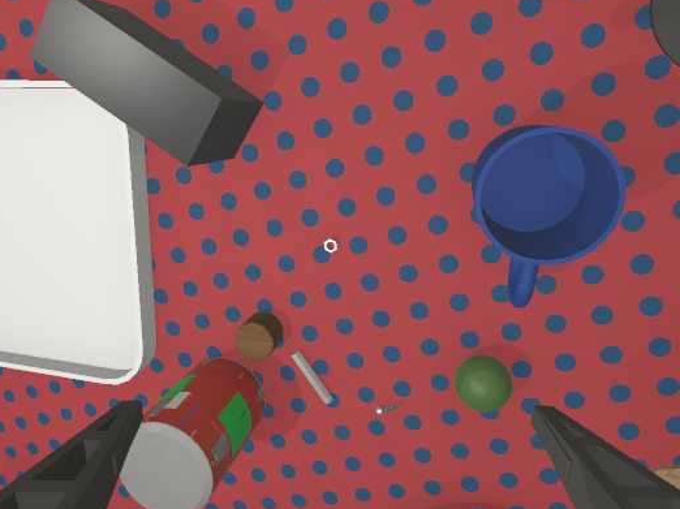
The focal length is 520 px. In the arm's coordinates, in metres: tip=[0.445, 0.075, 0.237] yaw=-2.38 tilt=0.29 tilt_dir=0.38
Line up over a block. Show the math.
Block: pixel (143, 78)
Where the gripper would land: (413, 229)
Gap right in the picture ≈ -0.167 m
Gap up in the picture ≈ 0.099 m
Picture right, in the arm's axes = (cos(yaw), sin(yaw)) = (cos(-2.38), sin(-2.38)) = (-0.724, -0.690)
Picture up, in the arm's axes = (-sin(yaw), cos(yaw)) = (0.690, -0.724)
Move = gap right · picture right + gap up · picture up = -0.167 · (-0.724, -0.690) + 0.099 · (0.690, -0.724) = (0.189, 0.044) m
Target = tip + move = (0.445, 0.075) + (0.189, 0.044) = (0.634, 0.119) m
Length of the move = √(0.189² + 0.044²) = 0.194 m
Lined up before the move (within 0.02 m)? 0.194 ≥ 0.02, so no
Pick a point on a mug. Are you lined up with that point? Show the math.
Mug: pixel (546, 199)
Where the gripper would land: (413, 229)
Gap right in the picture ≈ 0.086 m
Gap up in the picture ≈ 0.028 m
Picture right, in the arm's axes = (cos(yaw), sin(yaw)) = (cos(-2.38), sin(-2.38)) = (-0.724, -0.690)
Picture up, in the arm's axes = (-sin(yaw), cos(yaw)) = (0.690, -0.724)
Move = gap right · picture right + gap up · picture up = 0.086 · (-0.724, -0.690) + 0.028 · (0.690, -0.724) = (-0.043, -0.080) m
Target = tip + move = (0.445, 0.075) + (-0.043, -0.080) = (0.402, -0.005) m
Length of the move = √((-0.043)² + (-0.080)²) = 0.091 m
Lined up (within 0.02 m)? 0.091 ≥ 0.02, so no
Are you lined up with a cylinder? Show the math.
Cylinder: pixel (258, 336)
Where the gripper would land: (413, 229)
Gap right in the picture ≈ -0.110 m
Gap up in the picture ≈ -0.088 m
Picture right, in the arm's axes = (cos(yaw), sin(yaw)) = (cos(-2.38), sin(-2.38)) = (-0.724, -0.690)
Picture up, in the arm's axes = (-sin(yaw), cos(yaw)) = (0.690, -0.724)
Move = gap right · picture right + gap up · picture up = -0.110 · (-0.724, -0.690) + (-0.088) · (0.690, -0.724) = (0.019, 0.140) m
Target = tip + move = (0.445, 0.075) + (0.019, 0.140) = (0.464, 0.215) m
Length of the move = √(0.019² + 0.140²) = 0.141 m
Lined up (within 0.02 m)? 0.141 ≥ 0.02, so no
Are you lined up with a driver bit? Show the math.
Driver bit: pixel (311, 376)
Where the gripper would land: (413, 229)
Gap right in the picture ≈ -0.072 m
Gap up in the picture ≈ -0.126 m
Picture right, in the arm's axes = (cos(yaw), sin(yaw)) = (cos(-2.38), sin(-2.38)) = (-0.724, -0.690)
Picture up, in the arm's axes = (-sin(yaw), cos(yaw)) = (0.690, -0.724)
Move = gap right · picture right + gap up · picture up = -0.072 · (-0.724, -0.690) + (-0.126) · (0.690, -0.724) = (-0.035, 0.141) m
Target = tip + move = (0.445, 0.075) + (-0.035, 0.141) = (0.410, 0.216) m
Length of the move = √((-0.035)² + 0.141²) = 0.145 m
Lined up (within 0.02 m)? 0.145 ≥ 0.02, so no
